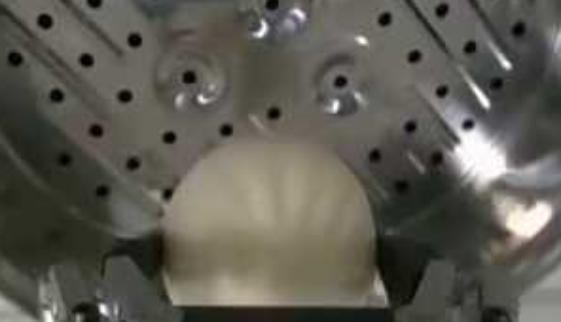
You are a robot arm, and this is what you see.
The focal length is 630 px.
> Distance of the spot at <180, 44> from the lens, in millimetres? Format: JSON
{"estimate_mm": 282}
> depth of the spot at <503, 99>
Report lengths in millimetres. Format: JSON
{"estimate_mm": 313}
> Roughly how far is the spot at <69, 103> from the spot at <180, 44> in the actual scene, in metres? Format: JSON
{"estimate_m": 0.060}
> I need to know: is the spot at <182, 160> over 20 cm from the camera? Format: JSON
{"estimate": true}
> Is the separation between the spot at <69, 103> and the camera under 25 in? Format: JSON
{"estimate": true}
